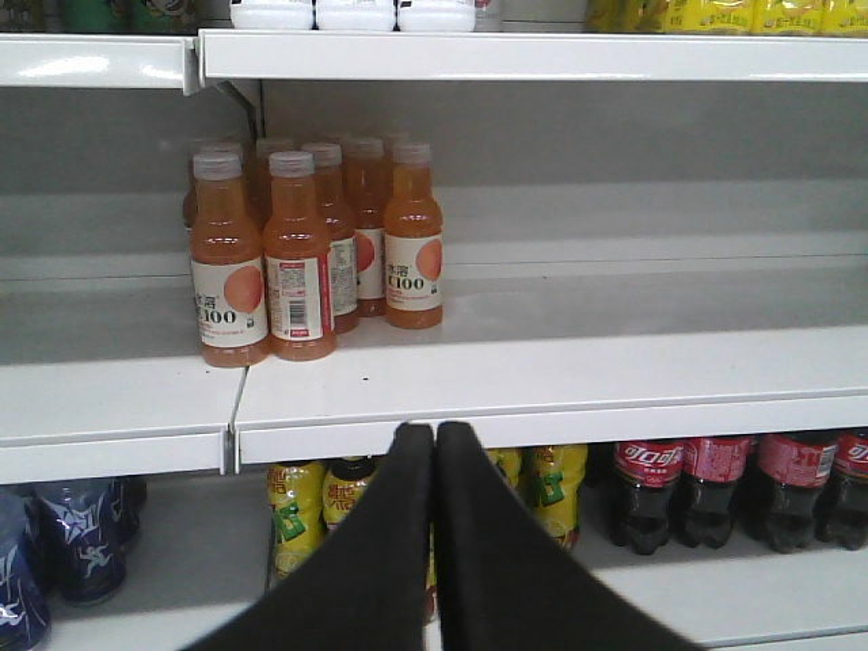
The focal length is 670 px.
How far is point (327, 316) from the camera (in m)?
0.66
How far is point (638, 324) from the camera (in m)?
0.76
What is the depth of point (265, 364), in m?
0.65
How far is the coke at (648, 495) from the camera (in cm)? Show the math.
True size ≈ 6.4 cm
Edge pixels: (615, 494), (670, 497)
Size in the image = √((670 - 615)² + (497 - 494)²) = 55 px
Depth = focal length · true size / size in the image = 670 · 6.4 / 55 = 78.0 cm
